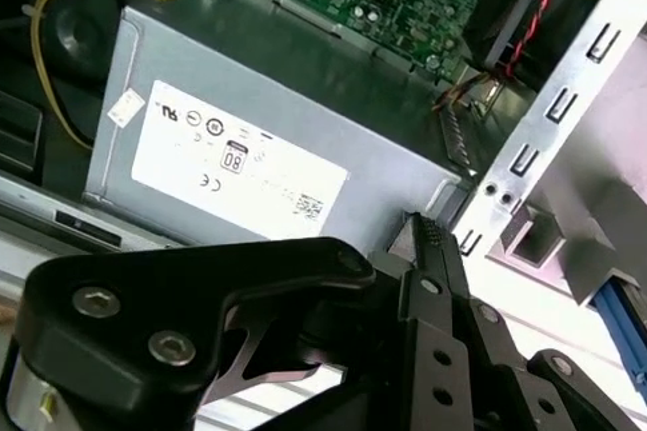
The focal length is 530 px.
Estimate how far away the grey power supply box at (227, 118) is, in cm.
19.9
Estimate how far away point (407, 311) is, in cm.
11.2
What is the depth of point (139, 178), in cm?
21.0
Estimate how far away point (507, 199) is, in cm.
19.5
